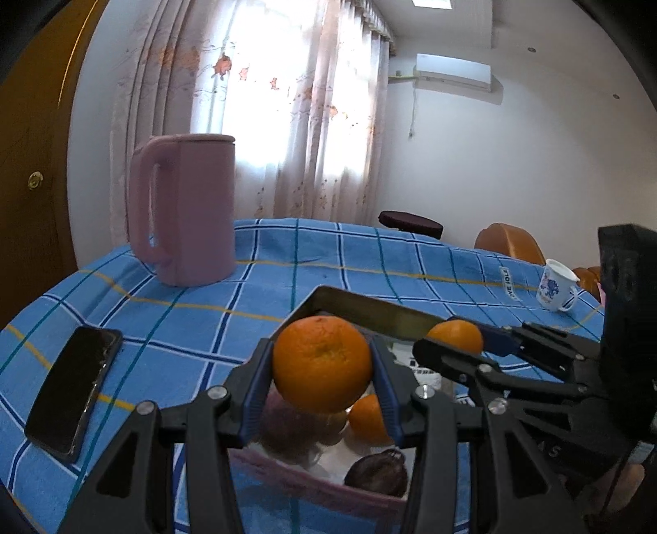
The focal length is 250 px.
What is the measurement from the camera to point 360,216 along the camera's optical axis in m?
2.359

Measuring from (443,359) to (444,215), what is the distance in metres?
2.588

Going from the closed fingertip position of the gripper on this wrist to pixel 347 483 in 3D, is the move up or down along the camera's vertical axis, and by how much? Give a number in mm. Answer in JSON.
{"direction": "down", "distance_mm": 85}

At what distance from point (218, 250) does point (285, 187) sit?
3.777ft

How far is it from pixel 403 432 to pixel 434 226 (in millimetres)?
2226

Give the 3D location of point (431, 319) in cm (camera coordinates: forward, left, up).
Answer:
(24.5, -11.6, -4.1)

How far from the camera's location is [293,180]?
4.471ft

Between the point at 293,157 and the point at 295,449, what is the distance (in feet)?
4.683

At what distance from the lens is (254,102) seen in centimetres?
94.8

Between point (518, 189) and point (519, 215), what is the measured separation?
10.27 inches

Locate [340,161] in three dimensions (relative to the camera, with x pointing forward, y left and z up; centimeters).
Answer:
(183.0, -15.4, 94.5)

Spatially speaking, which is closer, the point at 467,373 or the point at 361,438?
the point at 467,373

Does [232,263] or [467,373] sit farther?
[232,263]

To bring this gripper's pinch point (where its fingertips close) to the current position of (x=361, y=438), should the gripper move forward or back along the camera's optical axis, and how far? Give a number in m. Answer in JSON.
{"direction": "forward", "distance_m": 0.020}

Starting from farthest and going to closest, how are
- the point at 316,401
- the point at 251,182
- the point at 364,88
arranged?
1. the point at 364,88
2. the point at 251,182
3. the point at 316,401

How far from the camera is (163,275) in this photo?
312 mm

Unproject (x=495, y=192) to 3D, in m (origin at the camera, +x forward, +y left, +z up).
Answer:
(1.948, -1.736, 0.877)

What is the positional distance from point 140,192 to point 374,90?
2.395 meters

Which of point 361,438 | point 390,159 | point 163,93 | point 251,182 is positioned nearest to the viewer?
point 361,438

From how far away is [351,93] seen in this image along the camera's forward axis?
159.1 cm

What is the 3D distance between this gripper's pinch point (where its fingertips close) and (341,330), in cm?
2.9

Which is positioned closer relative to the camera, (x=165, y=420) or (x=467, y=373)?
(x=165, y=420)

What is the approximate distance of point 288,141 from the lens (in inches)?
49.41

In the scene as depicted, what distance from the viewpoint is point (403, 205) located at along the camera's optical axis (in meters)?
2.473

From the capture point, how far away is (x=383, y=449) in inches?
5.89

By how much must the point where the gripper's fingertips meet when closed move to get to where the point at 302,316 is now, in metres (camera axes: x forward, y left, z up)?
(0.121, 0.018, -0.001)

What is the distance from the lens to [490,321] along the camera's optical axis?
1.083 feet
